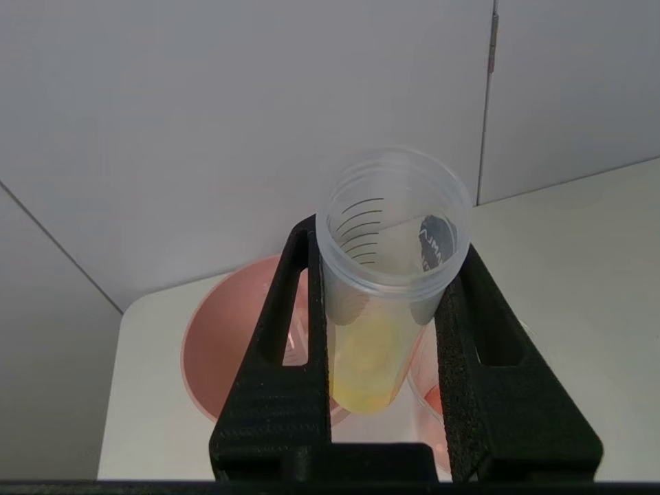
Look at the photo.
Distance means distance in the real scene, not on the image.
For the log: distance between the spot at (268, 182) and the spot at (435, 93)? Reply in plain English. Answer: The actual distance between the spot at (268, 182) and the spot at (435, 93) is close to 6.4 inches.
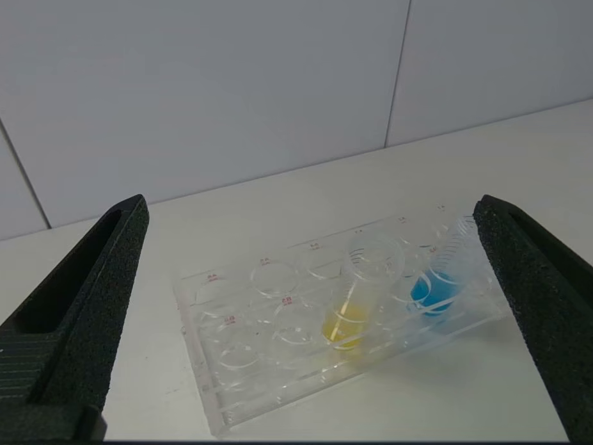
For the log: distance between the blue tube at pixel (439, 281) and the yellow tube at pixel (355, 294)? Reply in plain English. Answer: The actual distance between the blue tube at pixel (439, 281) and the yellow tube at pixel (355, 294) is close to 3.6 inches.
